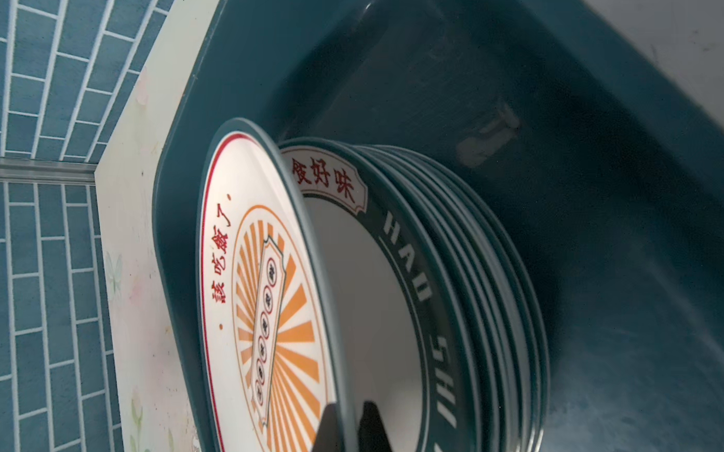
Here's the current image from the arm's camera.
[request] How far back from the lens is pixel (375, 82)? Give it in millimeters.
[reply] It's 197 millimetres away.
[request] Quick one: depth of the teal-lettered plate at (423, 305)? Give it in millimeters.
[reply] Estimated at 118 millimetres.
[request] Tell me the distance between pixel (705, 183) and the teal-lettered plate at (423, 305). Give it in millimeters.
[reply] It comes to 74 millimetres.
